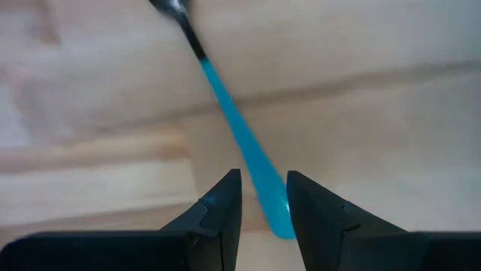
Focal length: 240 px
[INFO] the teal-handled utensil near (226, 98) lateral offset: 0.7 in to the left.
